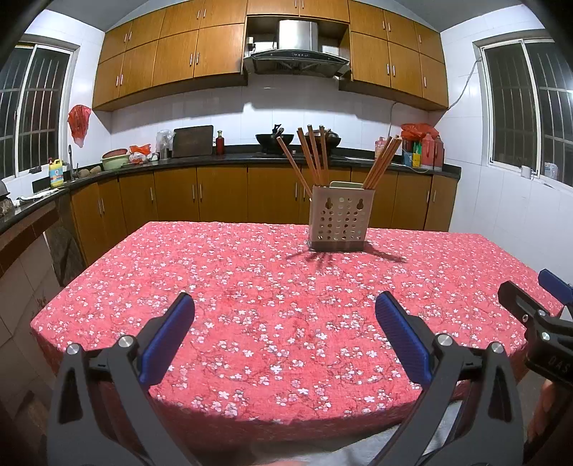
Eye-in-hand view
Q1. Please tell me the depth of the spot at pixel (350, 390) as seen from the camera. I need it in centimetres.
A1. 17.7

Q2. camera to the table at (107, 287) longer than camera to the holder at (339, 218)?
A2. no

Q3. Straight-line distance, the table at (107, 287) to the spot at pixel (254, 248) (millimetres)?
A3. 318

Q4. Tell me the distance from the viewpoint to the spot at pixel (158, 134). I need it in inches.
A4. 67.0

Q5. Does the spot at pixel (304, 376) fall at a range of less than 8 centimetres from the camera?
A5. no

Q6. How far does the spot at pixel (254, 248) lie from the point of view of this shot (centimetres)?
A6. 47.5

